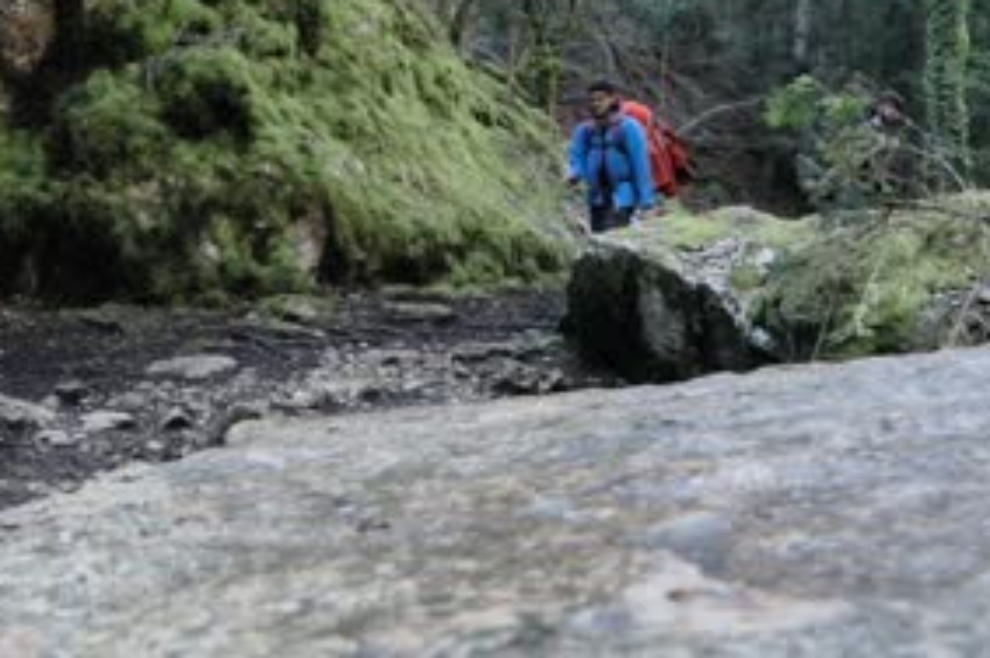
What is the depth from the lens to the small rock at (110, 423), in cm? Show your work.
Edges: (79, 424), (134, 416)
Actual size across the view ≈ 23.1 cm
Size in pixels = √((134 - 79)² + (424 - 416)²) = 56 px
Focal length ≈ 1330 px
Distance from the camera = focal length · actual size / size in pixels = 1330 · 23.1 / 56 = 548.6 cm
